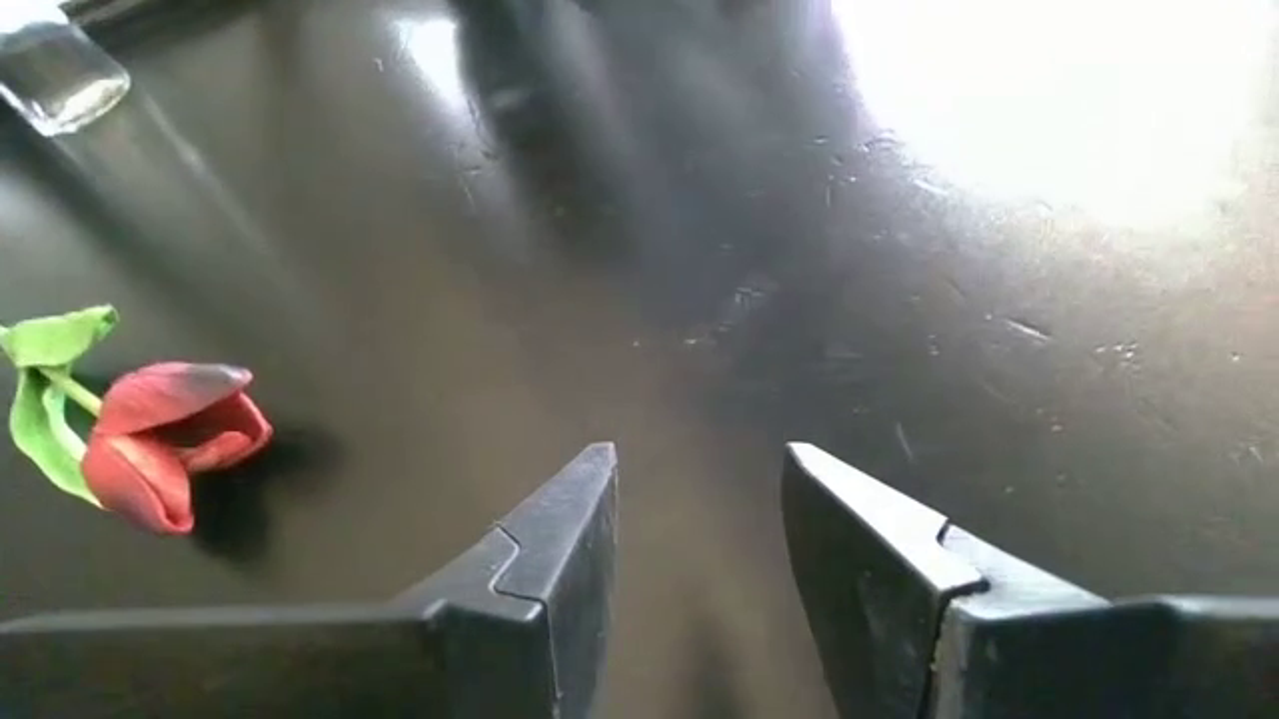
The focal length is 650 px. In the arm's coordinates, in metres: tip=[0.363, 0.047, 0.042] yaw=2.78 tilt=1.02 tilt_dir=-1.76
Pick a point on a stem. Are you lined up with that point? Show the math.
Stem: pixel (54, 376)
Spot straight below the gripper: (756, 568)
Error right in the image ≈ -0.230 m
Error up in the image ≈ 0.076 m
Image right, in the arm's axes = (cos(yaw), sin(yaw)) = (cos(2.78), sin(2.78)) = (-0.935, 0.354)
Image up, in the arm's axes = (-sin(yaw), cos(yaw)) = (-0.354, -0.935)
Move = error right · image right + error up · image up = -0.230 · (-0.935, 0.354) + 0.076 · (-0.354, -0.935) = (0.188, -0.152) m
New position = tip + move = (0.363, 0.047) + (0.188, -0.152) = (0.551, -0.105) m
Distance to move = √(0.188² + (-0.152)²) = 0.242 m
Lined up (within 0.02 m)? 0.242 ≥ 0.02, so no
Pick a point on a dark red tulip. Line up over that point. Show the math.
Dark red tulip: pixel (180, 428)
Spot straight below the gripper: (756, 568)
Error right in the image ≈ -0.157 m
Error up in the image ≈ 0.043 m
Image right, in the arm's axes = (cos(yaw), sin(yaw)) = (cos(2.78), sin(2.78)) = (-0.935, 0.354)
Image up, in the arm's axes = (-sin(yaw), cos(yaw)) = (-0.354, -0.935)
Move = error right · image right + error up · image up = -0.157 · (-0.935, 0.354) + 0.043 · (-0.354, -0.935) = (0.132, -0.096) m
New position = tip + move = (0.363, 0.047) + (0.132, -0.096) = (0.495, -0.049) m
Distance to move = √(0.132² + (-0.096)²) = 0.163 m
Lined up before moving (within 0.02 m)? 0.163 ≥ 0.02, so no
